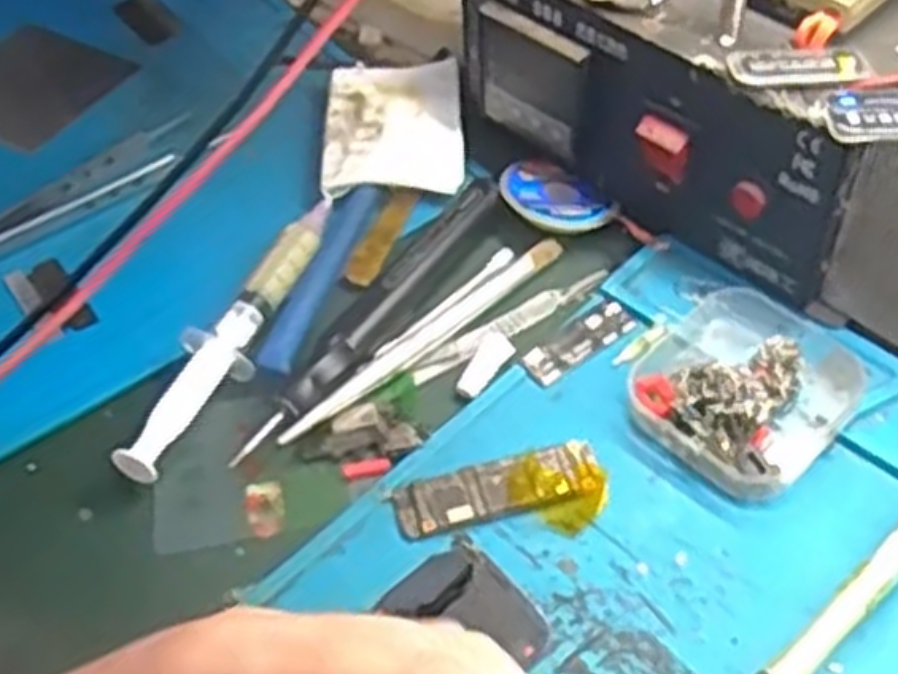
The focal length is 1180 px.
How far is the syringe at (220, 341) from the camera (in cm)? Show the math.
Edge pixels: (329, 212), (125, 478)
Actual span: about 11.5 cm
Span in pixels = sqrt((329 - 125)^2 + (478 - 212)^2) = 335 px
Depth = focal length * actual span / span in pixels = 1180 * 11.5 / 335 = 40.5 cm
